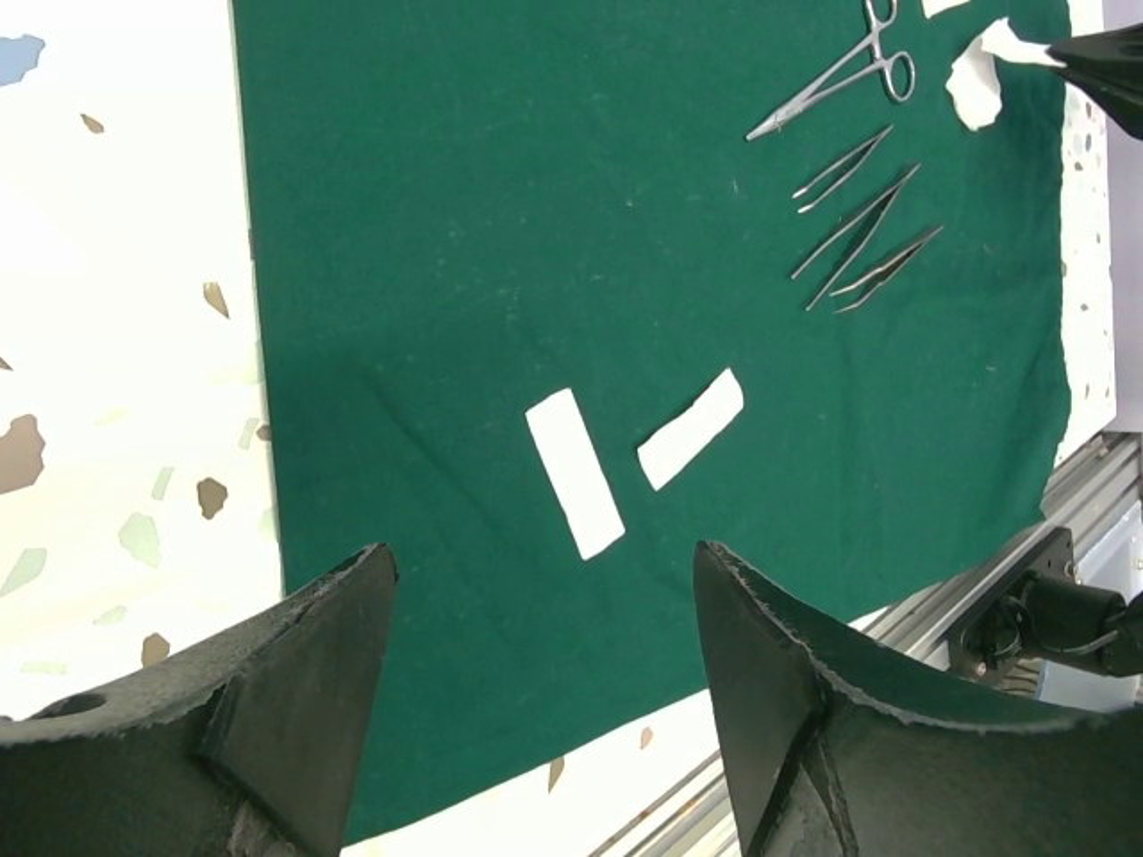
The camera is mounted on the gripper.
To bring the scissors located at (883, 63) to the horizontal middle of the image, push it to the left.
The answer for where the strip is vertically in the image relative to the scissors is down.
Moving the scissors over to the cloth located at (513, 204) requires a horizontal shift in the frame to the left.
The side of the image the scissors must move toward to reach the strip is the left.
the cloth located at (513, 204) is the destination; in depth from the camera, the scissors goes closer
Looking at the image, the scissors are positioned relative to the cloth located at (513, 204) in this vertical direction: up.
